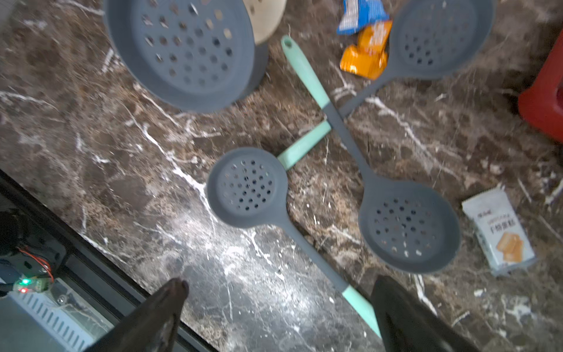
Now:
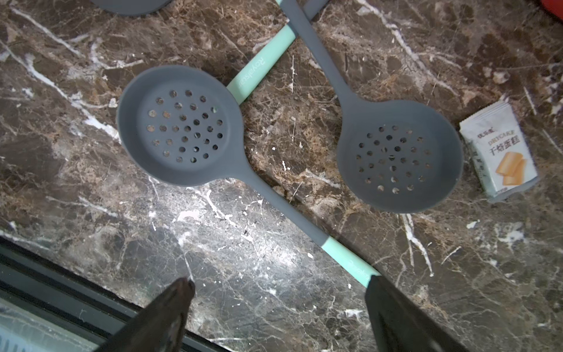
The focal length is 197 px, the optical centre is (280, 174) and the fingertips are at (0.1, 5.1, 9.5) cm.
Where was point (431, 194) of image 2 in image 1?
[435, 261]
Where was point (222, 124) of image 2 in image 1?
[271, 184]
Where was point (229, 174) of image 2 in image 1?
[271, 222]
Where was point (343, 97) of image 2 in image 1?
[364, 173]
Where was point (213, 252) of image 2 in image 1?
[250, 284]
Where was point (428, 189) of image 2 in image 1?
[434, 256]
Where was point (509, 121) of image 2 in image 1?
[505, 206]
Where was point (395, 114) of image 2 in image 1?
[406, 191]
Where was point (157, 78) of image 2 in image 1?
[235, 154]
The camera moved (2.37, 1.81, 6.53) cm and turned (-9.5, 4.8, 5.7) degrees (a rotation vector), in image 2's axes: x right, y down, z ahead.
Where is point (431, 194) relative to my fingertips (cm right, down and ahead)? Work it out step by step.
Same point in image 1: (435, 261)
Lens distortion: small
With the camera's turn undone = (435, 261) rotated by (9.5, -4.8, -5.7) degrees = (409, 208)
Shift in x = 409 − 431 = -22 px
Pixels from centre = 409 − 280 = 129 px
Depth = (focal length × move right − pixels from centre × move ahead) ÷ shift = (197 × 2.37 − 129 × 6.53) ÷ (-22) = (466.89 − 842.37) ÷ (-22) = -375.48 ÷ (-22) = 17.1 cm
Right of the camera = (x − centre x) × depth ÷ focal length = (431 − 280) × 17.1 ÷ 197 = 13.1 cm
Down from the camera = (y − centre y) × depth ÷ focal length = (194 − 174) × 17.1 ÷ 197 = 1.7 cm
Offset = (right, down, depth) − fingertips = (13.1, 1.7, 17.1) − (0.1, 5.1, 9.5) = (13.0, -3.4, 7.6) cm
Would the fingertips close on that exact spot? no
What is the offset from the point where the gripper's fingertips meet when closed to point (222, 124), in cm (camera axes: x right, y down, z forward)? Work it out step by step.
Same point in image 1: (271, 184)
Lens distortion: small
With the camera's turn undone = (271, 184) rotated by (9.5, -4.8, -5.7) degrees = (254, 153)
Shift in x = 254 − 222 = 32 px
Pixels from centre = 254 − 280 = -26 px
Depth = (focal length × move right − pixels from centre × move ahead) ÷ shift = (197 × 2.37 − (-26) × 6.53) ÷ 32 = (466.89 − (-169.78)) ÷ 32 = 636.67 ÷ 32 = 19.9 cm
Right of the camera ≈ -5.9 cm
Down from the camera ≈ -4.7 cm
Offset = (right, down, depth) − fingertips = (-5.9, -4.7, 19.9) − (0.1, 5.1, 9.5) = (-6.0, -9.8, 10.4) cm
Would the fingertips close on that exact spot? no
